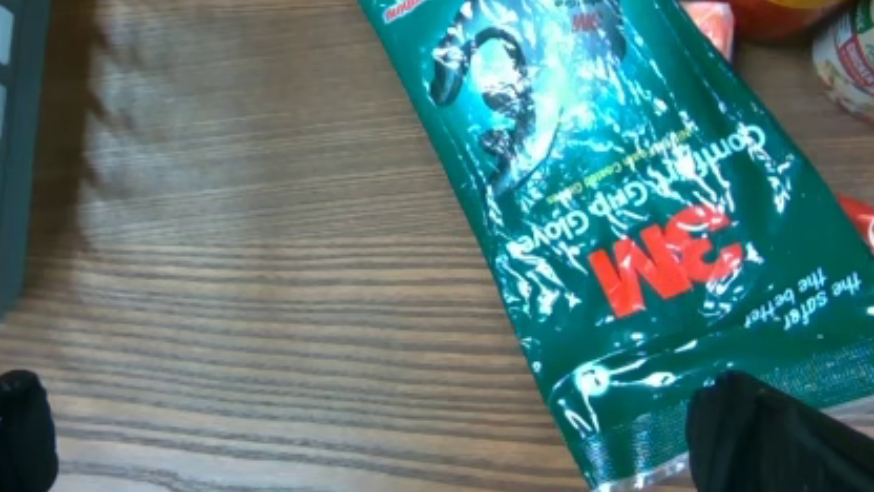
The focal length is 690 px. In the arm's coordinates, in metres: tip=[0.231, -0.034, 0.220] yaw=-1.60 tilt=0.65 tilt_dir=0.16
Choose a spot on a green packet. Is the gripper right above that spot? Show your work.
Green packet: at (685, 270)
Spot straight below the gripper: (447, 324)
Error right in the picture: about 0.096 m
Error up in the picture: about 0.024 m
Picture right, in the arm's axes = (cos(yaw), sin(yaw)) = (cos(-1.60), sin(-1.60)) = (-0.029, -1.000)
Picture up, in the arm's axes = (-sin(yaw), cos(yaw)) = (1.000, -0.029)
Move = error right * picture right + error up * picture up = 0.096 * (-0.029, -1.000) + 0.024 * (1.000, -0.029) = (0.021, -0.097) m
New position = tip + move = (0.231, -0.034) + (0.021, -0.097) = (0.252, -0.131) m
Distance to move = sqrt(0.021^2 + (-0.097)^2) = 0.099 m
Lined up (within 0.02 m)? 0.099 >= 0.02, so no
